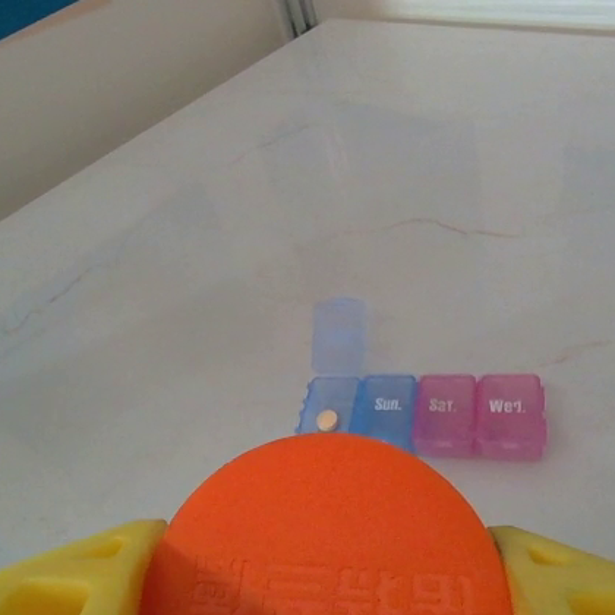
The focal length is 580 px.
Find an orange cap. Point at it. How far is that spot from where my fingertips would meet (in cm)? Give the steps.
Where the fingertips would meet: pixel (329, 557), depth ≈ 9.4 cm
Orange cap: pixel (328, 571), depth ≈ 7.5 cm
Ahead = object depth - fingertip depth = 7.5 - 9.4 = -1.9 cm
Right of the fingertips ≈ 0.0 cm
Down from the fingertips ≈ -0.5 cm
Total distance = sqrt(ahead^2 + right^2 + down^2) = sqrt((-1.9)^2 + 0.0^2 + (-0.5)^2) = 2.0 cm
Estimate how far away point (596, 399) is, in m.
0.27
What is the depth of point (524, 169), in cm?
41.4
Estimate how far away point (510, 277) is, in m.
0.34
